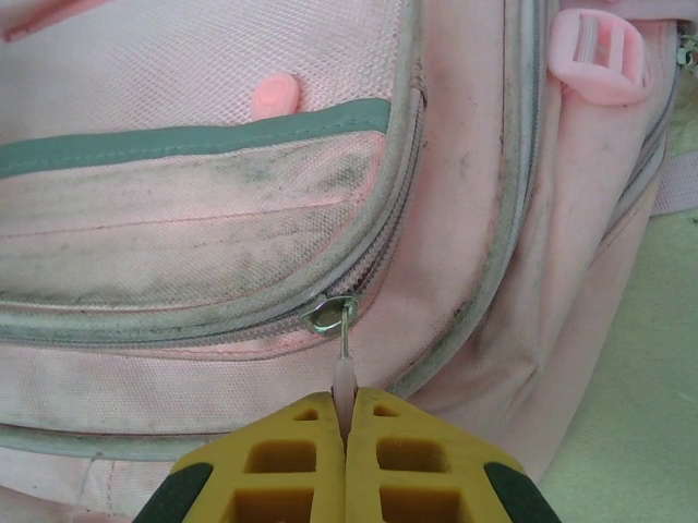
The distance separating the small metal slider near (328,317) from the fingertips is 2.2 cm.
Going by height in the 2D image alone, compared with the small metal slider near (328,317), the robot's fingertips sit lower.
